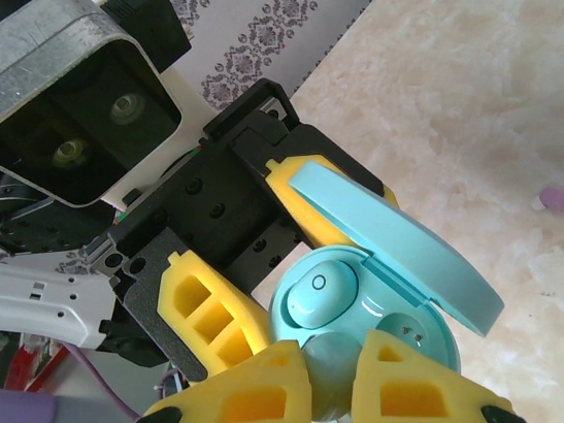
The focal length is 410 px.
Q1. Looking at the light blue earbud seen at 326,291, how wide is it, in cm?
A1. The true width of the light blue earbud seen at 326,291 is 1.3 centimeters.

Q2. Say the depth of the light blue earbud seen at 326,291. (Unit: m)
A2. Looking through the camera, the light blue earbud seen at 326,291 is about 0.101 meters away.

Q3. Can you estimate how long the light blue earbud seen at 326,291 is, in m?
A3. The true length of the light blue earbud seen at 326,291, not its pixel size, is 0.019 meters.

